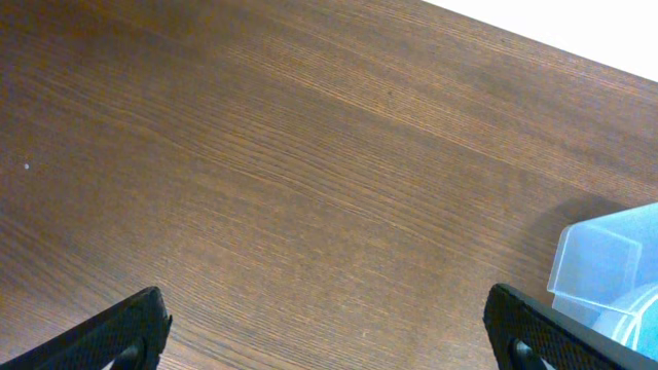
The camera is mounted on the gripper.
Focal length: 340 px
depth to pixel (100, 161) (inches)	12.4
lens-to-pixel (159, 145) distance (inches)	12.6
the container depth from viewpoint (inches)	12.1
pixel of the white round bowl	white round bowl not found
